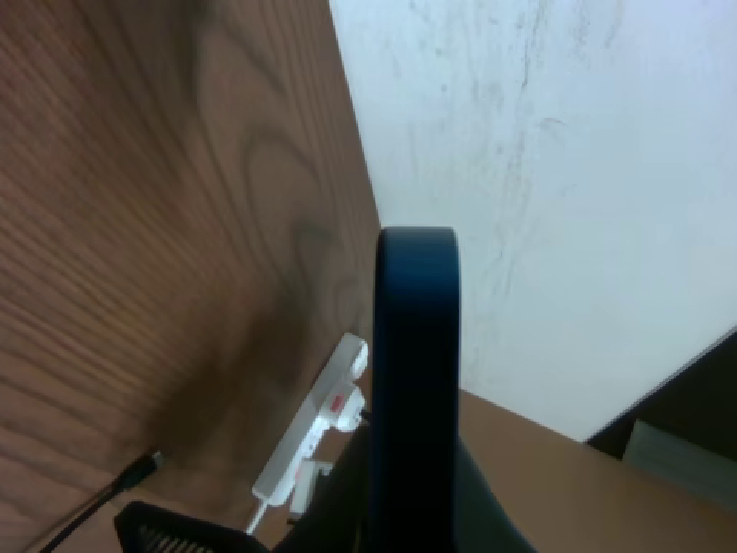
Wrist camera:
Depth estimate for the spot at (26, 88), please.
Answer: ~195 millimeters
What is the distance between the camera and the spot at (533, 394)?
Answer: ~814 millimeters
The spot at (542, 79) — depth?
Answer: ~305 millimeters
